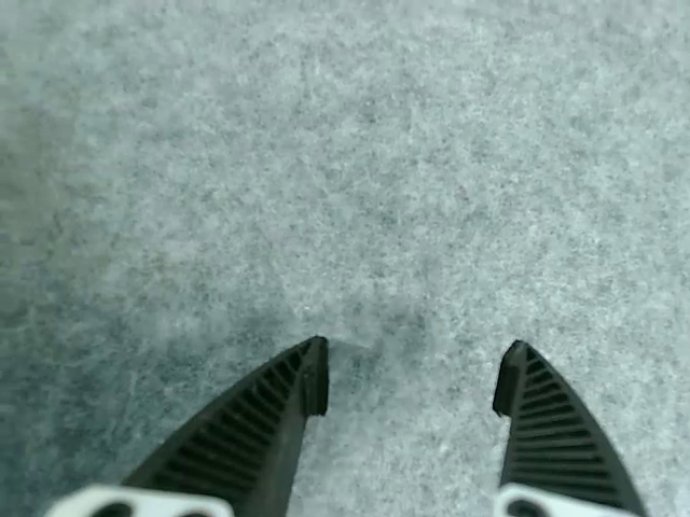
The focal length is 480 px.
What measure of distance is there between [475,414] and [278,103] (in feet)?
0.368

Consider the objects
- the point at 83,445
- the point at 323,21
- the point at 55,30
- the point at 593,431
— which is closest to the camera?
the point at 593,431

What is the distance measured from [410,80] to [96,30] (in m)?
0.099

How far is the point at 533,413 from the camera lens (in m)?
0.101

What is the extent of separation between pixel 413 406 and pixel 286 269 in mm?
54

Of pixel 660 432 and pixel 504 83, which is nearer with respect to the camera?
pixel 660 432

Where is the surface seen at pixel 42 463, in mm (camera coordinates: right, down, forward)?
(-77, 50, 118)

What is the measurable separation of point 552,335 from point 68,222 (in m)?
0.145

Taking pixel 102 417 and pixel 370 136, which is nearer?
pixel 102 417

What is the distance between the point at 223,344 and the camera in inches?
5.25

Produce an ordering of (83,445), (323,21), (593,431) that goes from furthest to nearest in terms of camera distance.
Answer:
(323,21), (83,445), (593,431)

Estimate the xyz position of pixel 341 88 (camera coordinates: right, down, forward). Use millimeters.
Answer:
(-5, -56, 160)

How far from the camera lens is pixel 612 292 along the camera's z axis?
0.161 meters

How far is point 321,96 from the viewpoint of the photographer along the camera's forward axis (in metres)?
0.158

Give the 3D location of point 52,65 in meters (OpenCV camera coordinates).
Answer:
(-0.089, -0.057, 0.142)

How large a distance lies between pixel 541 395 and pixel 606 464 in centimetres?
2.0

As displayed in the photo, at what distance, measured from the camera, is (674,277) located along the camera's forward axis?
167 mm

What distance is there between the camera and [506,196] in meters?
0.161

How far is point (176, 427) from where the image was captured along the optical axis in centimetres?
12.6

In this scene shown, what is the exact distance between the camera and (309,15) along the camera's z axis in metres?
0.165

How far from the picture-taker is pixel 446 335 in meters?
0.146

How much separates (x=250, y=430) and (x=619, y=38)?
19.8 cm

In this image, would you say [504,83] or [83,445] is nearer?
[83,445]
